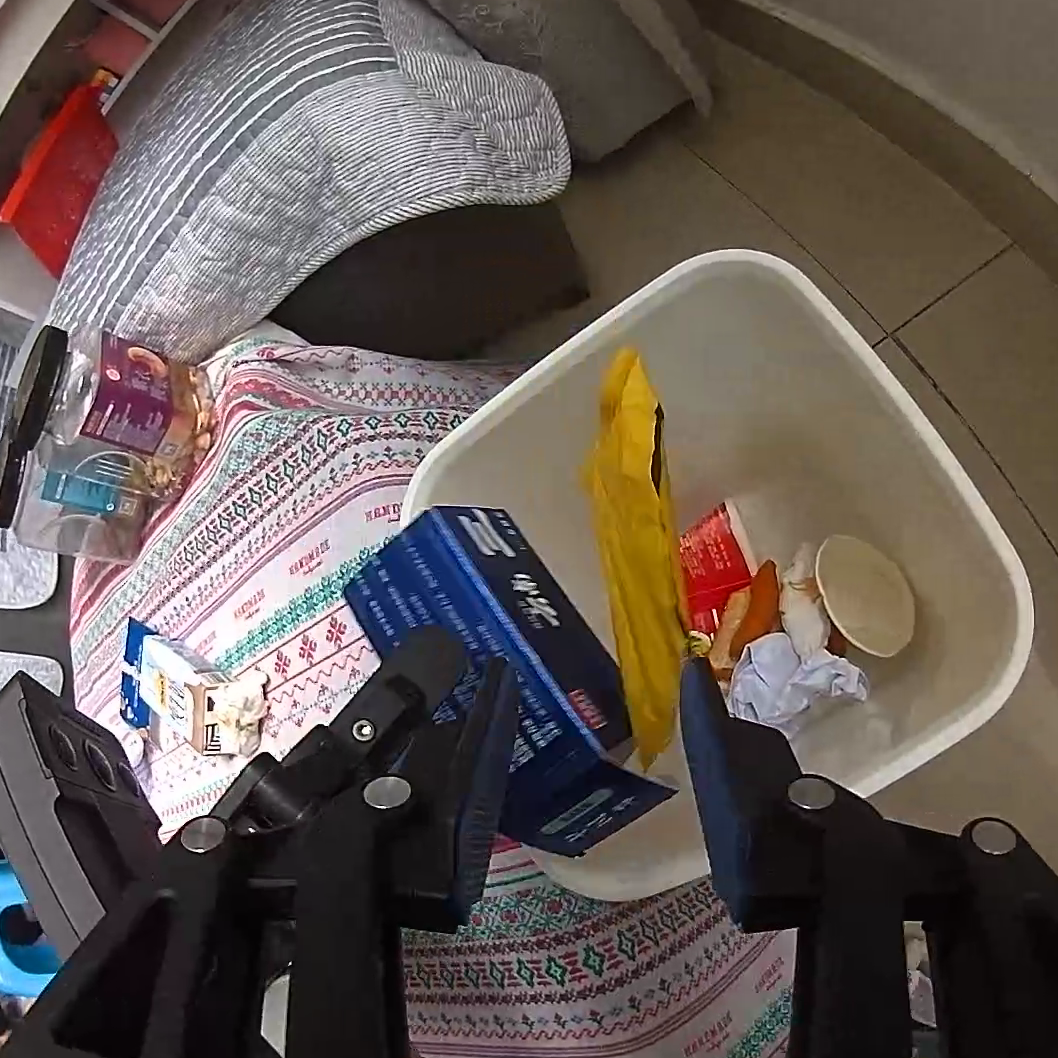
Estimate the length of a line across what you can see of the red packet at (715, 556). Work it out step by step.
True span ~ 7.9 cm
Edges: (711, 511), (722, 618)
Apparent span = sqrt((722 - 711)**2 + (618 - 511)**2) = 108 px
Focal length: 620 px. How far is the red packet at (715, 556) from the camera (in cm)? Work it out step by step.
Depth = focal length * true span / apparent span = 620 * 7.9 / 108 = 45.4 cm
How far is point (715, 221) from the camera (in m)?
0.556
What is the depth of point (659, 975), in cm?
22.8
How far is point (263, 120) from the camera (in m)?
0.297
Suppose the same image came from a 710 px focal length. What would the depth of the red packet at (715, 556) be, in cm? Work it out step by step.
Depth = focal length * true span / apparent span = 710 * 7.9 / 108 = 51.9 cm
